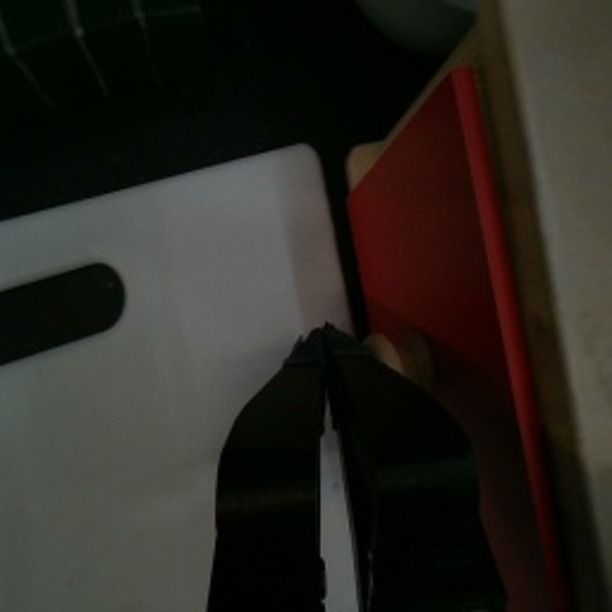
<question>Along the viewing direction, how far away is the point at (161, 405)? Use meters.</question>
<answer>~0.161 m</answer>
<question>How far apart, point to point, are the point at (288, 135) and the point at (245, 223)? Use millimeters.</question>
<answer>~38 mm</answer>
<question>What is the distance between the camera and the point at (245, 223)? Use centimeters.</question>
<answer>~17.1 cm</answer>
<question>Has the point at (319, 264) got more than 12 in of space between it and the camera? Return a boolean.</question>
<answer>false</answer>
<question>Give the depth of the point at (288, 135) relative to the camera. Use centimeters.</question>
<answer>~17.6 cm</answer>
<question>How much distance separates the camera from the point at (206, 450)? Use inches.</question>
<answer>~6.5 in</answer>
